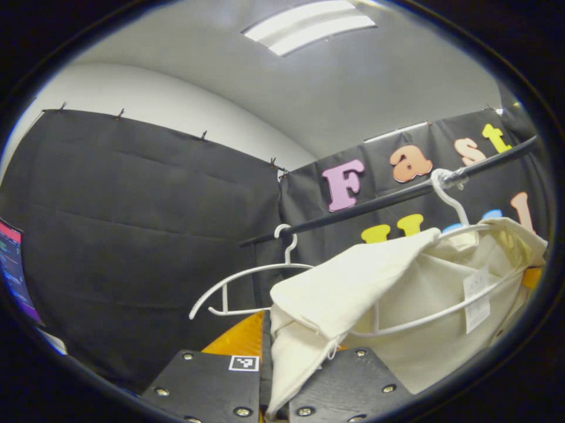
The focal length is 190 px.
What distance is there between point (261,91) and point (198,345)? I need it in inches. Round it. Just the number. 107
Which one is closer up, point (198,345) or point (141,165)? point (198,345)
Please give distance of point (365,125) from point (141,165). I need it in inches. Round it. Just the number. 106
Estimate the real-world distance between point (152,106) and point (185,162). I need it in inches. Round it. Just the number. 31
Compared with point (419,134), is point (365,125) closer to the camera? (yes/no) No
How far into the scene is point (185,162), counting from the camera? I need it in inches. Round it. Just the number. 39
For this image, determine the depth of point (152,106). I need it in inches. Round it. Just the number. 40
Point (261,91) is how far from the camera? I need it in inches. Round it. Just the number. 73
